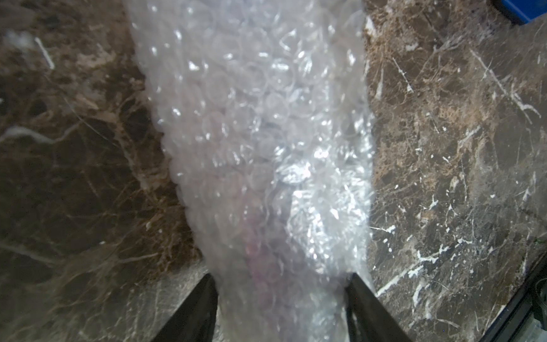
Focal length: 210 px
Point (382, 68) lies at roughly 162 mm from the camera.
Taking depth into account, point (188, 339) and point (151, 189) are 70 mm apart.
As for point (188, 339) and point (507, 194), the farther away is point (507, 194).
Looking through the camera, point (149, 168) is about 111 mm away.
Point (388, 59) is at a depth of 164 mm.
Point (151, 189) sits 112 mm from the camera.
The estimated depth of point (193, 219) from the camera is 116 mm.
